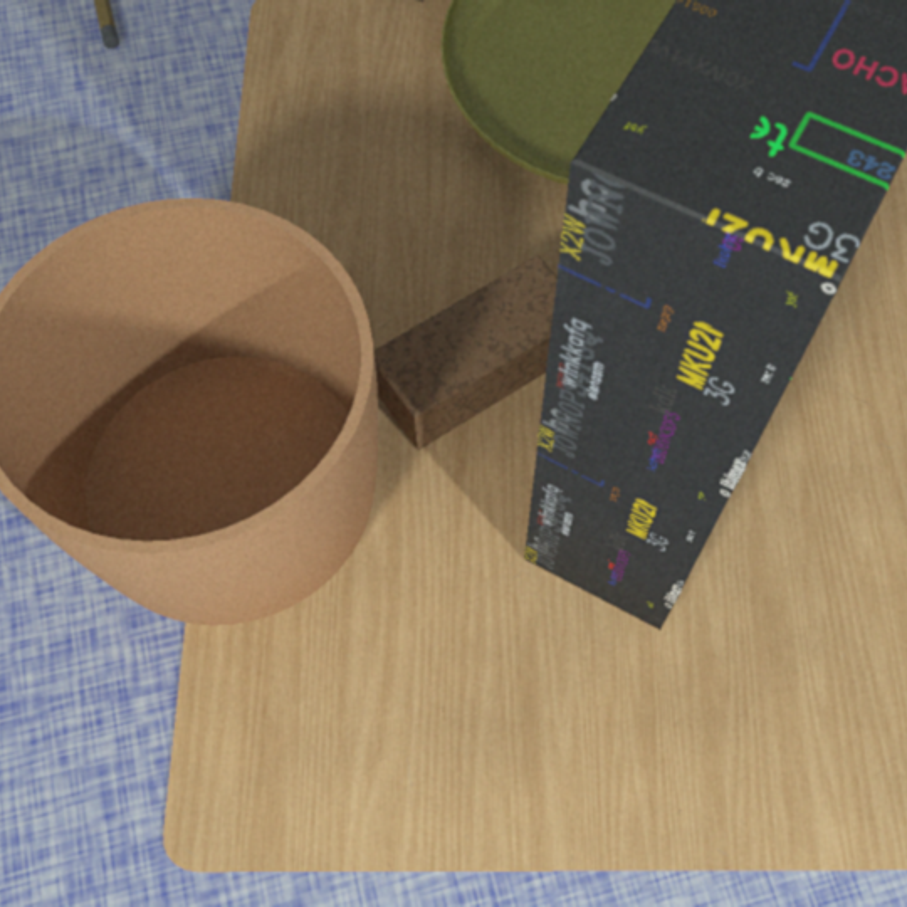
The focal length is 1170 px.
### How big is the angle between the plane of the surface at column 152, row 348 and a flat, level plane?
84 degrees

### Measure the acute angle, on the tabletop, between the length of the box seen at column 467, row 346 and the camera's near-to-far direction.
58 degrees

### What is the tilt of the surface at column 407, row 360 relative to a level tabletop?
0 degrees

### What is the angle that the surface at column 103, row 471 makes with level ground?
0 degrees

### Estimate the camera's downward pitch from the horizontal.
65 degrees

